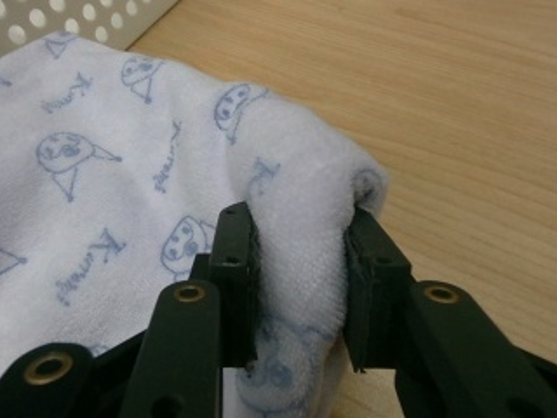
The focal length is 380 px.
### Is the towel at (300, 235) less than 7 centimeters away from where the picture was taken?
No.

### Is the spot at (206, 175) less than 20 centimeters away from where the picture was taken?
Yes.

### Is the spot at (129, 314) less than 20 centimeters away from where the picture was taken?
Yes.

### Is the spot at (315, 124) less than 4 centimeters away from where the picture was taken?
No.

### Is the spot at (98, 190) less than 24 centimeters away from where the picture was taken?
Yes.

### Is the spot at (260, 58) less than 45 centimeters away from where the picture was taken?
Yes.

